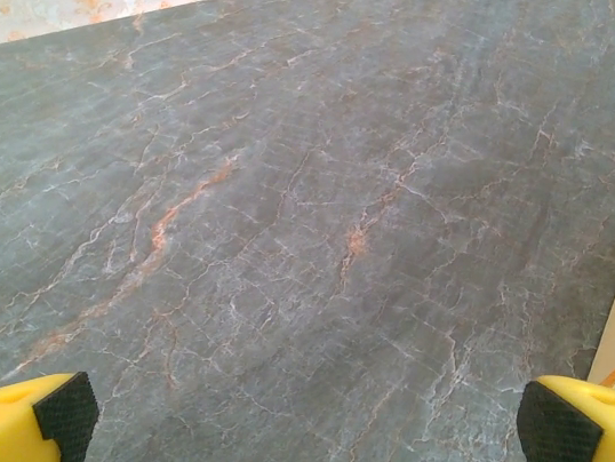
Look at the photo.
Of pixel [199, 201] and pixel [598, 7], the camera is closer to pixel [199, 201].
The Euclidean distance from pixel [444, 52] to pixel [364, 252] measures 26.9 centimeters.
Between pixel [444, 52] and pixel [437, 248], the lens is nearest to pixel [437, 248].
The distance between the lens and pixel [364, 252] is 25.9 centimeters.
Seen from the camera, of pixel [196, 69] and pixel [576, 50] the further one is pixel [576, 50].
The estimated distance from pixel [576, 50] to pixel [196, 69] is 37.5 centimeters.
